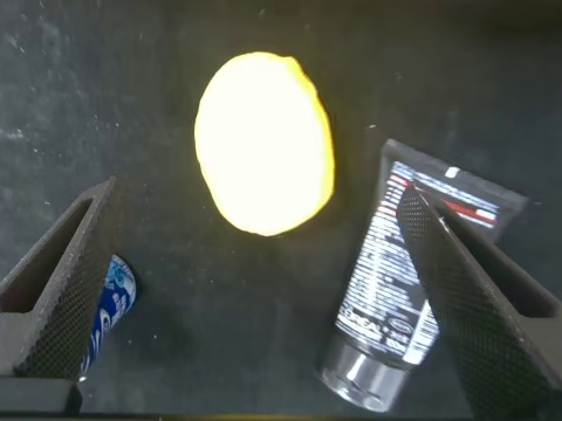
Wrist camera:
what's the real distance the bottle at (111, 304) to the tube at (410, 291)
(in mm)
154 mm
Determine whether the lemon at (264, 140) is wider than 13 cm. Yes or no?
No
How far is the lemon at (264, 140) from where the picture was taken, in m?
0.150 m
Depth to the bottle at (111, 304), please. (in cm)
20.7 cm
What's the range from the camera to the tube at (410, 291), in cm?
18.3 cm
